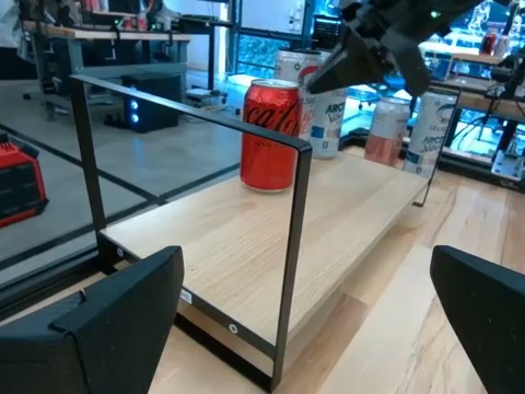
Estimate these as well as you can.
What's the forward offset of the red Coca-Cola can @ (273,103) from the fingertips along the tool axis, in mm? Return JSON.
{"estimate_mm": 296}

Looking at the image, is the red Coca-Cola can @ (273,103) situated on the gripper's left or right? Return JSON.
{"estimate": "left"}

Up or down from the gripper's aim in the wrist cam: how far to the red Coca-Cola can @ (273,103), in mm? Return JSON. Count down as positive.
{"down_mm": -24}

